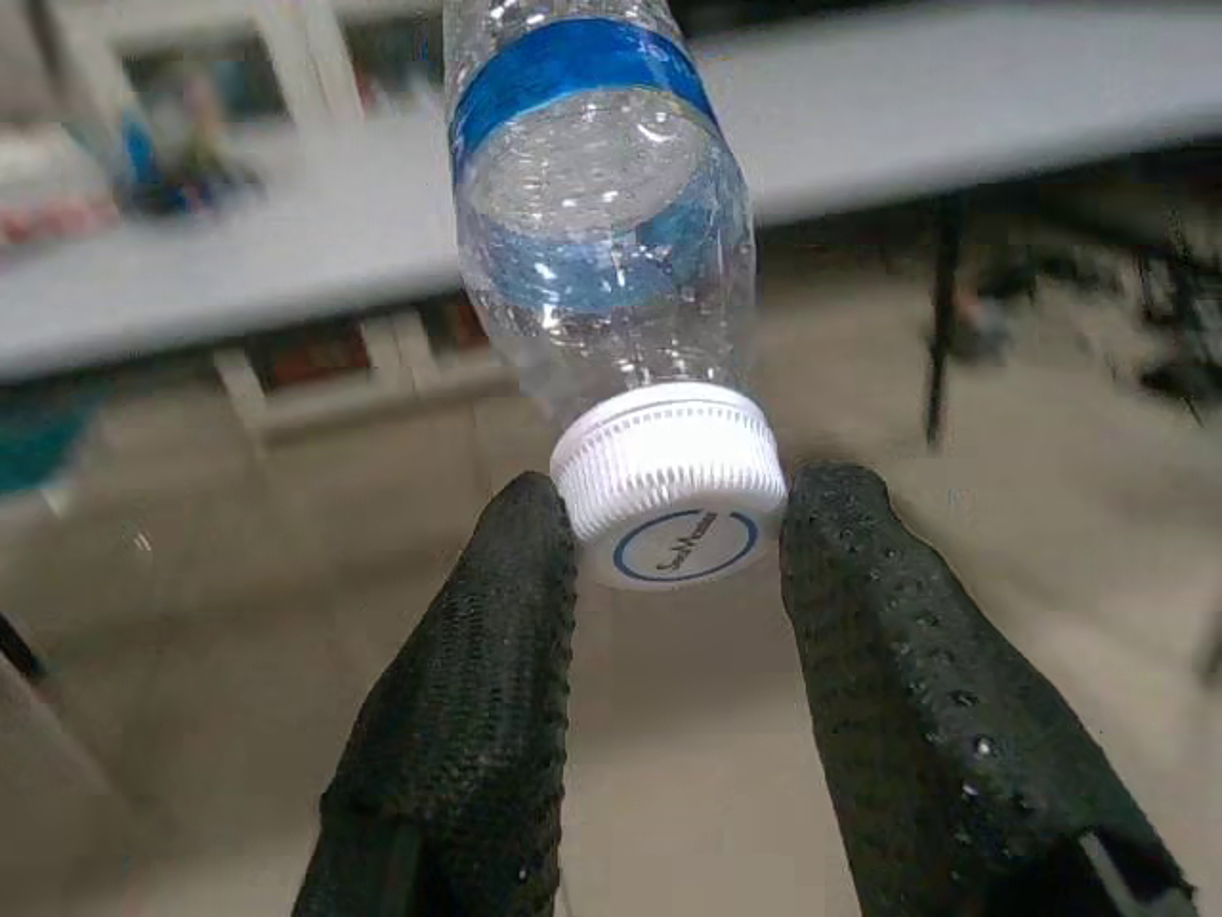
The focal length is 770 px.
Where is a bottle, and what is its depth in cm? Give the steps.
Pixel: (608, 247)
Edges: (476, 304), (753, 269)
Size in pixels = √((753 - 476)² + (304 - 269)²) = 279 px
Physical size ≈ 4.7 cm
Distance = focal length · physical size / size in pixels = 770 · 4.7 / 279 = 13.0 cm
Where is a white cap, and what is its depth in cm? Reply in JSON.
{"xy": [669, 476], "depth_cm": 9.1}
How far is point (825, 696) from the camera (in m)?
0.080
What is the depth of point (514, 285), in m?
0.124
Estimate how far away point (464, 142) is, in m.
0.134
